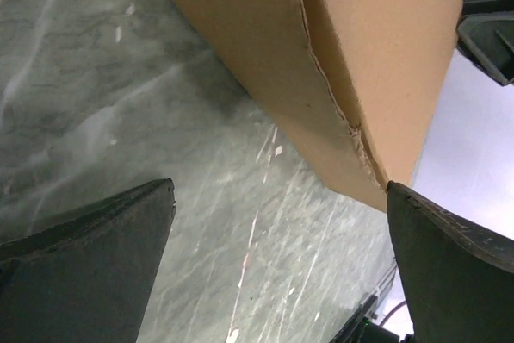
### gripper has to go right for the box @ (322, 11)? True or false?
True

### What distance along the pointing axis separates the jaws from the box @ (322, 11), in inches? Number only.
0.4

